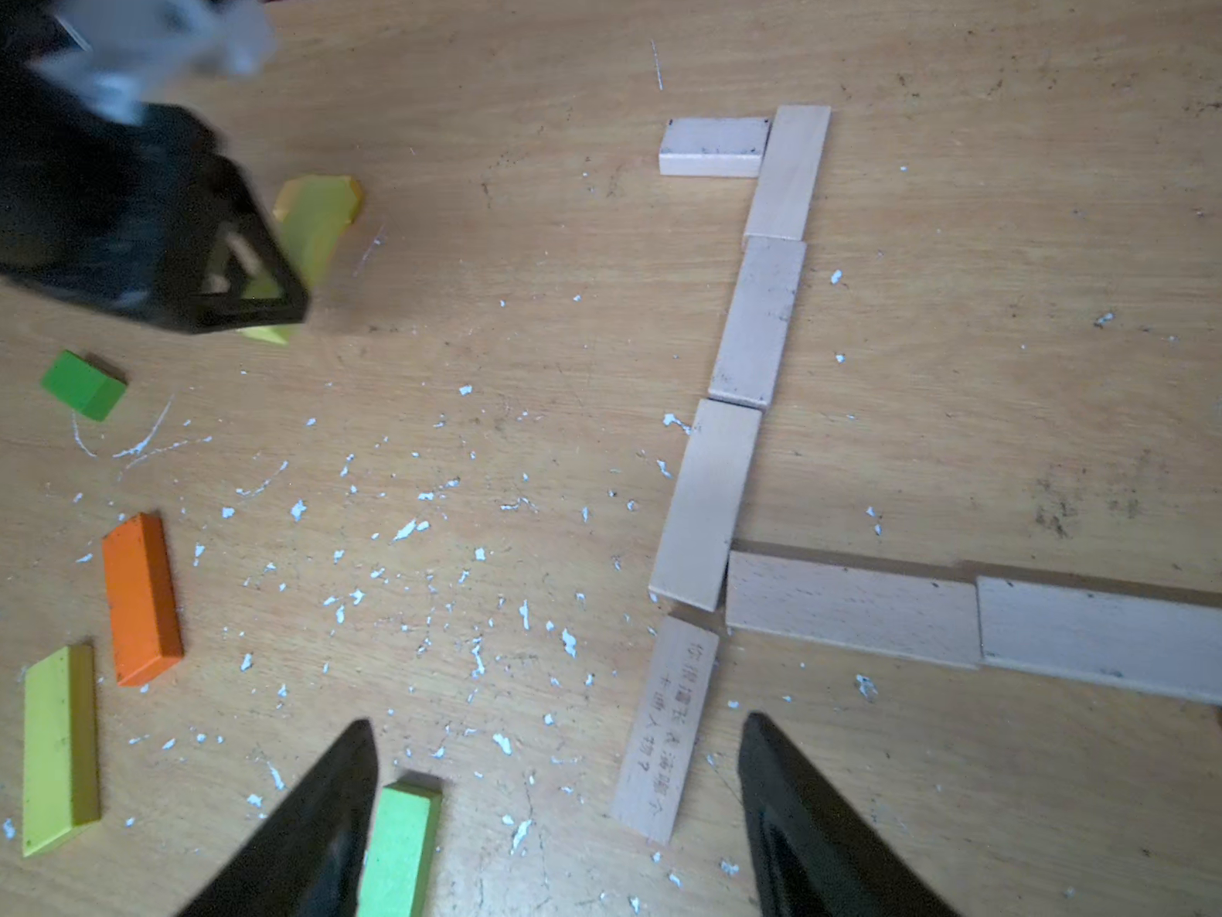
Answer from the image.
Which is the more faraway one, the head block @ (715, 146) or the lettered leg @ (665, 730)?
The head block
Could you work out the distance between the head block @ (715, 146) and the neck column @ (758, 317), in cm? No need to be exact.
About 11 cm
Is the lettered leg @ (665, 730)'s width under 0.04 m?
Yes
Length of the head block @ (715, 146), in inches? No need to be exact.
About 2 in
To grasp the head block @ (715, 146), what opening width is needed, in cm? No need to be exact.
About 3 cm
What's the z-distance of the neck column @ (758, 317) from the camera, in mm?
About 262 mm
